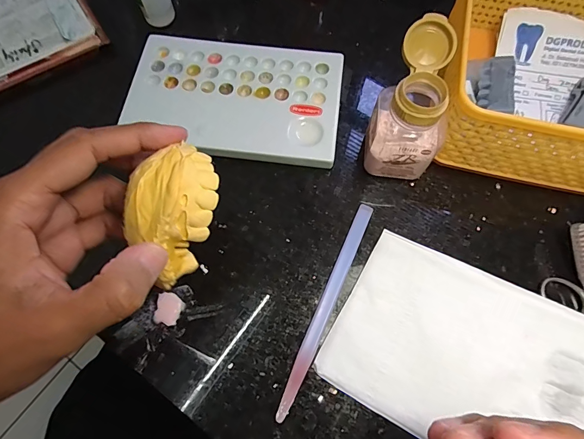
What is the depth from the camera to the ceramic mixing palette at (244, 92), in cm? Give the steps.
Edges: (128, 89), (339, 111)
True size across the view ≈ 15.6 cm
Apparent size = √((339 − 128)² + (111 − 89)²) = 212 px
Focal length ≈ 370 px
Distance from the camera = focal length × true size / apparent size = 370 × 15.6 / 212 = 27.2 cm
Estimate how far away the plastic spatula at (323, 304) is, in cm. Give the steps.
Edges: (366, 204), (278, 422)
True size across the view ≈ 14.4 cm
Apparent size = √((366 − 278)² + (422 − 204)²) = 235 px
Distance from the camera = focal length × true size / apparent size = 370 × 14.4 / 235 = 22.7 cm
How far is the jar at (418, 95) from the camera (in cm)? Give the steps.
Edges: (427, 13), (397, 178)
True size across the view ≈ 10.6 cm
Apparent size = √((427 − 397)² + (178 − 13)²) = 168 px
Distance from the camera = focal length × true size / apparent size = 370 × 10.6 / 168 = 23.3 cm
